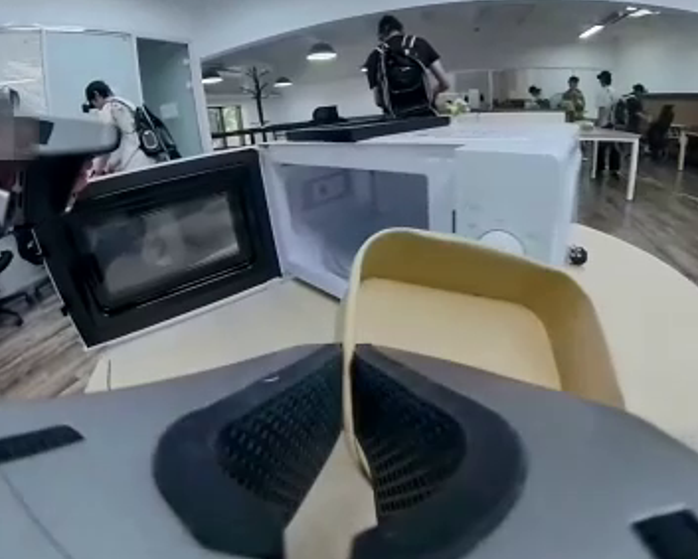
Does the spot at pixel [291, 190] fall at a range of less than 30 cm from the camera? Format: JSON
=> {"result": false}
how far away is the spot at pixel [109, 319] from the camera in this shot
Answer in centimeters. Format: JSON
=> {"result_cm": 39.8}
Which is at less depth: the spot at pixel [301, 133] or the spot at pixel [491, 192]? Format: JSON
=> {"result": "spot at pixel [491, 192]"}
